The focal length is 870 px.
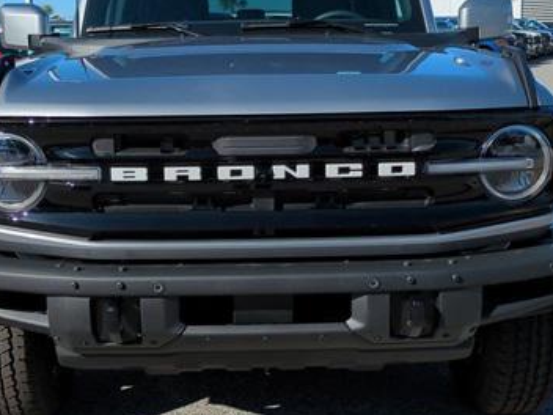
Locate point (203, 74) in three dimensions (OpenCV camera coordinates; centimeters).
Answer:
(-23, -42, 275)

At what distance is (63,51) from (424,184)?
172cm

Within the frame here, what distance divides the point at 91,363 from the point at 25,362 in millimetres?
362

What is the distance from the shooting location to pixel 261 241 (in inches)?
100

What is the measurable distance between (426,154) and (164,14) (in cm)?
195

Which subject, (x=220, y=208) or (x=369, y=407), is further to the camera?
(x=369, y=407)

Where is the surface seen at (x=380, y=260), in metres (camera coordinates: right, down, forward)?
(0.31, 0.16, 2.59)

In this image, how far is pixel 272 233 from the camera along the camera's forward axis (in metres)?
2.57

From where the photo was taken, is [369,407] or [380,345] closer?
[380,345]

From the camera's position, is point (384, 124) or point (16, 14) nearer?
point (384, 124)

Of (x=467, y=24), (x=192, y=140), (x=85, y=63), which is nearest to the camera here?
(x=192, y=140)

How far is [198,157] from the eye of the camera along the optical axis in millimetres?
2541

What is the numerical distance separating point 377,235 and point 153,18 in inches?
79.9

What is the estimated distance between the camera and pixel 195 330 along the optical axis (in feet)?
8.45

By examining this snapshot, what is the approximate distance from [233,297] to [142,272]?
11.1 inches

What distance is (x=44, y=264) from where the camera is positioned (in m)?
2.57

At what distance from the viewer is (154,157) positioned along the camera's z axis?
100 inches

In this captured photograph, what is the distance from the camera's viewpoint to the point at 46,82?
275cm

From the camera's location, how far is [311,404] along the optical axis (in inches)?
138

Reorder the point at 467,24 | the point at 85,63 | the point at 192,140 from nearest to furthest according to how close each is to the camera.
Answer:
the point at 192,140 → the point at 85,63 → the point at 467,24

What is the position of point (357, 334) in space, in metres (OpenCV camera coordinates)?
(0.24, 0.37, 2.60)

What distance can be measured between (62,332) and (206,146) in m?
0.70

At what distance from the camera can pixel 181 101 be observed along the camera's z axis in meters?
2.56
